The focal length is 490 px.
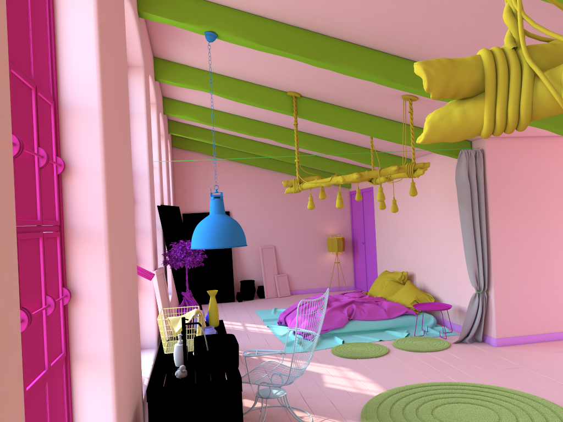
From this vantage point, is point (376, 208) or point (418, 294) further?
point (376, 208)

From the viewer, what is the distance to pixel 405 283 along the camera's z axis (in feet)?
30.4

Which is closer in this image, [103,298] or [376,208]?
[103,298]

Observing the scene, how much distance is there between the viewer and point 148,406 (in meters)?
3.35

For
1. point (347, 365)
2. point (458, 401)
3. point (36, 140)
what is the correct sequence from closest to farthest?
point (36, 140), point (458, 401), point (347, 365)

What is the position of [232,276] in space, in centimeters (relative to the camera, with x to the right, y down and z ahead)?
(-118, 144, 1182)

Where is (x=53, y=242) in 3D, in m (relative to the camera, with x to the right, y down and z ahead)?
(-1.00, 0.11, 2.14)

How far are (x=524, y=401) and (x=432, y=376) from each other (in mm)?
1168

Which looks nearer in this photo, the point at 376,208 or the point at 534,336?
the point at 534,336

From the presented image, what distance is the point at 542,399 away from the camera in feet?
15.6

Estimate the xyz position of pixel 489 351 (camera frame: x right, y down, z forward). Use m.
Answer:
(2.80, 1.83, 6.58)

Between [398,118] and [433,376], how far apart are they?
3421 mm

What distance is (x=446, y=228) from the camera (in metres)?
8.01

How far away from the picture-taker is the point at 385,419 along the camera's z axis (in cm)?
445

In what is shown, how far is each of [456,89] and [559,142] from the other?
7.04 m

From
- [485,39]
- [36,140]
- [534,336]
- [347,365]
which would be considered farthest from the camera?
[534,336]

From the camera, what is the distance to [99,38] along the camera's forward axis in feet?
7.62

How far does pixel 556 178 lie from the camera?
23.1ft

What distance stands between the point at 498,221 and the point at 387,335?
2444mm

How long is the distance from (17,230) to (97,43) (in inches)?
42.1

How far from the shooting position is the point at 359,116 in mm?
6843

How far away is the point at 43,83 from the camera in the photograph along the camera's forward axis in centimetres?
213

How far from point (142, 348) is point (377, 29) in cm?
374
